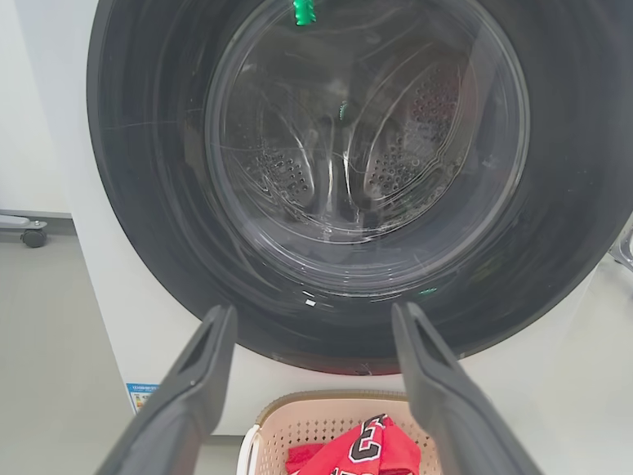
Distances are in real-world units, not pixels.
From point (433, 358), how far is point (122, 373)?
0.528 m

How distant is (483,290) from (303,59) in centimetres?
29.0

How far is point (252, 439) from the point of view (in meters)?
0.440

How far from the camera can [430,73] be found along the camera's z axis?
0.382 meters

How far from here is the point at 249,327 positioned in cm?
44.1

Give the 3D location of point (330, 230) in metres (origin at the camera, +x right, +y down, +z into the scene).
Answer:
(0.017, -0.006, 0.480)

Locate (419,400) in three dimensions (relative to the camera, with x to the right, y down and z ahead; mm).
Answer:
(22, 35, 85)

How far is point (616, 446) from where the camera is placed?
2.081ft

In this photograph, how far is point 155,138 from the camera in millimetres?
354

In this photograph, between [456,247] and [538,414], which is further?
[538,414]

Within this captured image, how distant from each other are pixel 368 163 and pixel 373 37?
12.7 centimetres

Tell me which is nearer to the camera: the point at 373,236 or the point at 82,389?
the point at 373,236

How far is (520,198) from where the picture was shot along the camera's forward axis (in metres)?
0.384

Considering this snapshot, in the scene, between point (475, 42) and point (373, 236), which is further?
point (373, 236)

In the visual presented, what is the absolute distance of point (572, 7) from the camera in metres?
0.300

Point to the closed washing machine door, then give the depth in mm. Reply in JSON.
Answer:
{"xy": [368, 128], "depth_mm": 422}

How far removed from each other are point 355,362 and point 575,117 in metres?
0.322

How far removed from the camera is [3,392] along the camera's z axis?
64.1 cm
